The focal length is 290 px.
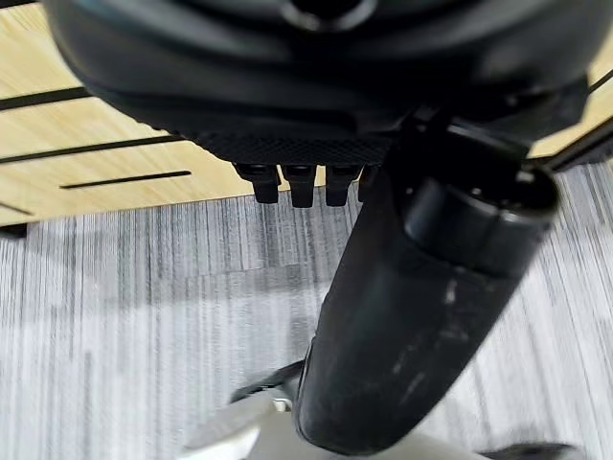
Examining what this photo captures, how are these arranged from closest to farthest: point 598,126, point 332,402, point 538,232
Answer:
point 538,232 → point 332,402 → point 598,126

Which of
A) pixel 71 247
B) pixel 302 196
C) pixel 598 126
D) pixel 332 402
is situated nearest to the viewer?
pixel 332 402

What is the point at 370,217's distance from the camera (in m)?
0.07

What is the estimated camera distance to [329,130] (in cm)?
6.5

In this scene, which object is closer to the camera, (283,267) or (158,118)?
(158,118)

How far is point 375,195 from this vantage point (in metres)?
0.07

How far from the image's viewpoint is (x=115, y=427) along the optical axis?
574mm

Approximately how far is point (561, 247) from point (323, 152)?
767 mm

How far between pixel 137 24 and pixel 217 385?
64.9 cm

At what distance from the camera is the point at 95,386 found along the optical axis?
592 millimetres

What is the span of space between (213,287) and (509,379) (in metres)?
0.63

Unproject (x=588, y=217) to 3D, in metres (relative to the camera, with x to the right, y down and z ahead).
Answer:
(0.600, -0.056, 0.649)

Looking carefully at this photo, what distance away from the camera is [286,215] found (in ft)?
2.14

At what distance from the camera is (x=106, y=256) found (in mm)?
648

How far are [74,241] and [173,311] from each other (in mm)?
292

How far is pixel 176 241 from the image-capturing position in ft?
2.13

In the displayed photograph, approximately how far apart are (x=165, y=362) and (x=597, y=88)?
2.733 feet

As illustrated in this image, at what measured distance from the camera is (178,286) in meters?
0.63

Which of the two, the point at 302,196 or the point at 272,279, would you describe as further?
the point at 272,279

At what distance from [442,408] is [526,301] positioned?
282 mm

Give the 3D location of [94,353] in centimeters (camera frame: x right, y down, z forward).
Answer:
(-47.4, 23.2, 60.7)

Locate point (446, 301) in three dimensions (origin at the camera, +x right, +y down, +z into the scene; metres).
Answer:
(0.027, 0.013, 0.061)
